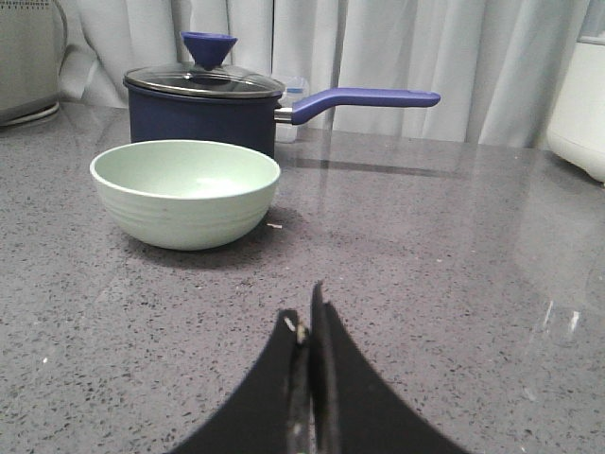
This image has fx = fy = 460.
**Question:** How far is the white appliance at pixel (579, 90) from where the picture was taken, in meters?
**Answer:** 0.582 meters

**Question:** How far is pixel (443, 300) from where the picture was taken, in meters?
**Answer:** 0.300 meters

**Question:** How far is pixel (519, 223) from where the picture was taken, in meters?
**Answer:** 0.430 meters

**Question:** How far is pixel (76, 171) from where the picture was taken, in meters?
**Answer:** 0.476 meters

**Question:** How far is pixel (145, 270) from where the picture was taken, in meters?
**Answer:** 0.309 meters

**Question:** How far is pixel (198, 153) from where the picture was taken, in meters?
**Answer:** 0.403 meters

